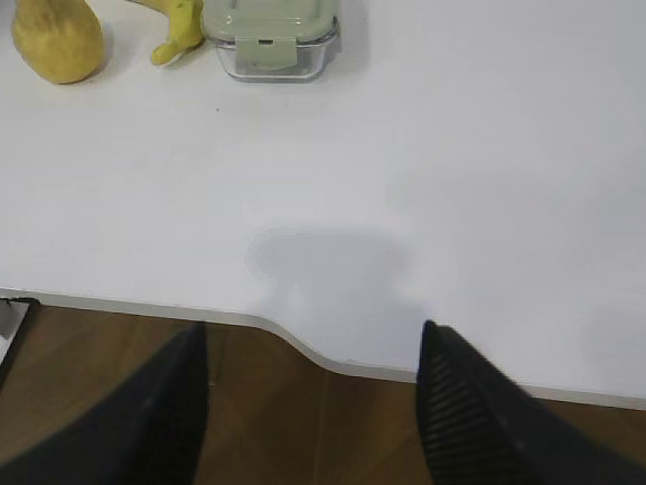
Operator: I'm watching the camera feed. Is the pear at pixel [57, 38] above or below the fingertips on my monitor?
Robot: above
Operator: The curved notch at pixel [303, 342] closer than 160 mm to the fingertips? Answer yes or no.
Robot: no
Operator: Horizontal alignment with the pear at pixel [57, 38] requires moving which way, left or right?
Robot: left
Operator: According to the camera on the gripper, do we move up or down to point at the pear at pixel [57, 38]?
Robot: up
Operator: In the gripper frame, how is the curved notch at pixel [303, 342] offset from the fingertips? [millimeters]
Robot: left: 1 mm; down: 120 mm; forward: 186 mm
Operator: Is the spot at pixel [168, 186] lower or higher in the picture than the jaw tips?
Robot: higher
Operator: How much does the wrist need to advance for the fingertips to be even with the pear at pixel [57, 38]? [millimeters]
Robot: 359 mm
